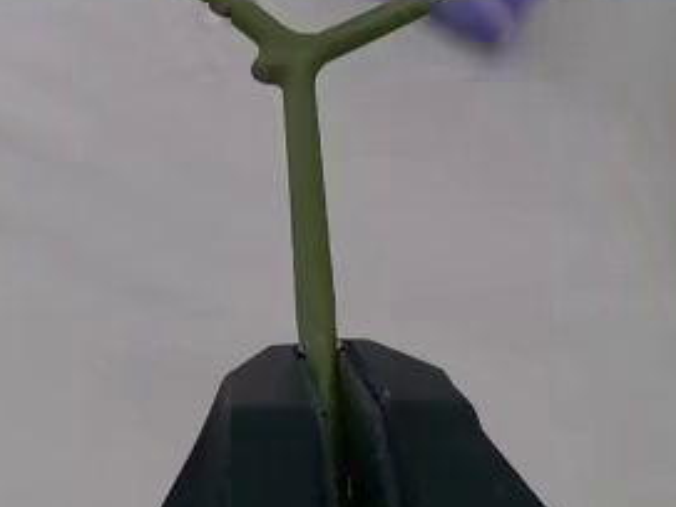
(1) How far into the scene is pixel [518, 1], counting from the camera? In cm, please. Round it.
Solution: ~46 cm.
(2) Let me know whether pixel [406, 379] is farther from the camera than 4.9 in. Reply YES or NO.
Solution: NO.
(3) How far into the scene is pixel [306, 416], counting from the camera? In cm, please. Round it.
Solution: ~8 cm.
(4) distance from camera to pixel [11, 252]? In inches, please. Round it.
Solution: ~10 in.
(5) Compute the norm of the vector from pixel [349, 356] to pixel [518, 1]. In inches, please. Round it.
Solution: ~16 in.
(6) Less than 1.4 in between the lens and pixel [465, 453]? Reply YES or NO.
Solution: NO.
